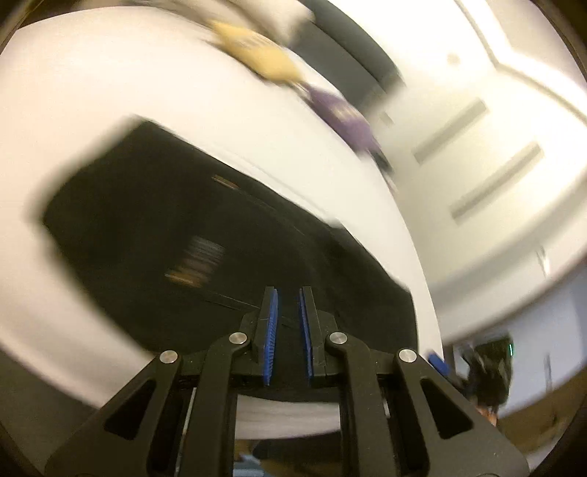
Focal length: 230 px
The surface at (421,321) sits 586 mm from the camera.
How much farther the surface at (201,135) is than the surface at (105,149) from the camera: 151 mm.
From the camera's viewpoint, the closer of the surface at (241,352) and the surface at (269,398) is the surface at (241,352).
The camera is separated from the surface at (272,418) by 189 mm.
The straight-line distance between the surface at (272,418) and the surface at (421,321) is 586 mm.
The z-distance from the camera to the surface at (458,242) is 1451 mm.
